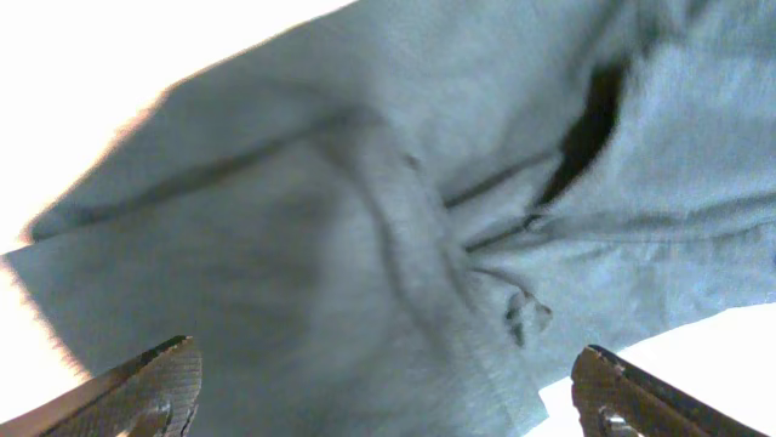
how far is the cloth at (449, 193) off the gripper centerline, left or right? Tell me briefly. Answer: For the cloth at (449, 193): 3.0 cm right.
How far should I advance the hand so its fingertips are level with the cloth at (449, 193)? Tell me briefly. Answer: 11.0 cm more.
